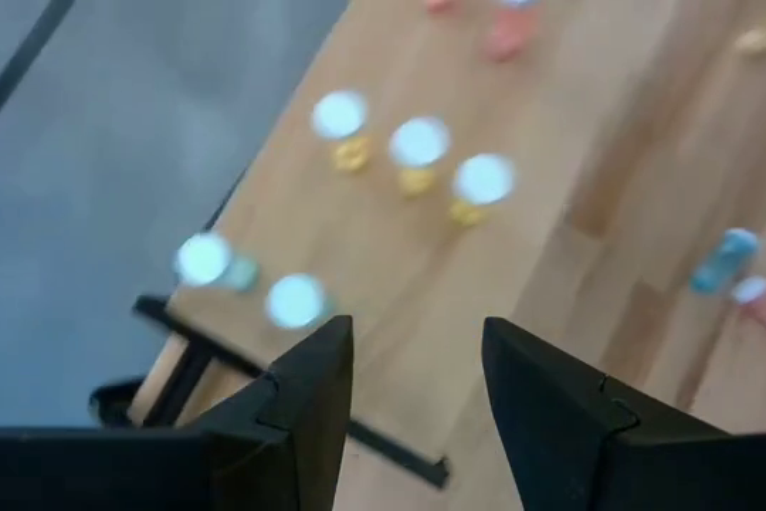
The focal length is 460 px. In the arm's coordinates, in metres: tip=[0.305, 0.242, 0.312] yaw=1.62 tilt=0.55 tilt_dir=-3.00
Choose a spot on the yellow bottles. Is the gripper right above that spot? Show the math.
Yellow bottles: pixel (417, 148)
Spot straight below the gripper: (419, 348)
Offset right in the image: about 0.000 m
Offset up in the image: about 0.102 m
Image right, in the arm's axes = (cos(yaw), sin(yaw)) = (cos(1.62), sin(1.62)) = (-0.049, 0.999)
Image up, in the arm's axes = (-sin(yaw), cos(yaw)) = (-0.999, -0.049)
Move = offset right * image right + offset up * image up = 0.000 * (-0.049, 0.999) + 0.102 * (-0.999, -0.049) = (-0.102, -0.005) m
Goal = tip + move = (0.305, 0.242) + (-0.102, -0.005) = (0.203, 0.237) m
Length of the move = sqrt((-0.102)^2 + (-0.005)^2) = 0.102 m
Lined up (within 0.02 m)? 0.102 >= 0.02, so no
